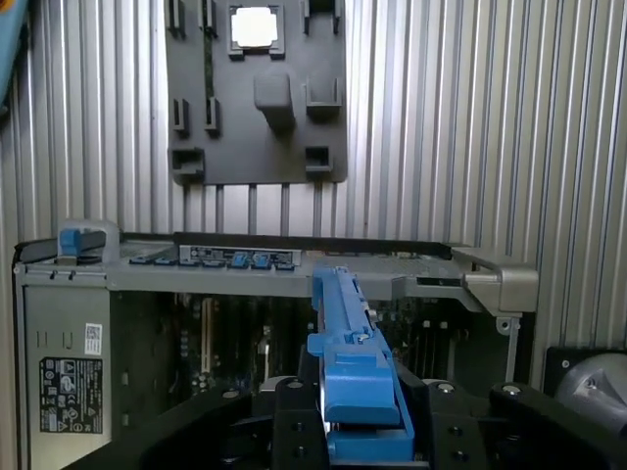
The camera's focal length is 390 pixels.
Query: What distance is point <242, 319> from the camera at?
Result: 45.7 cm
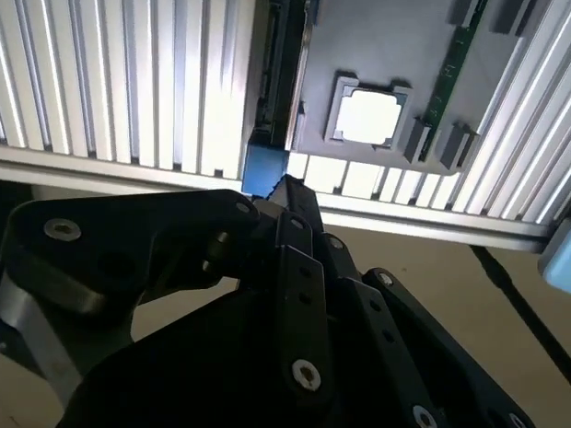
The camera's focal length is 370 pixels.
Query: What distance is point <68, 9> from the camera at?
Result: 28.0 cm
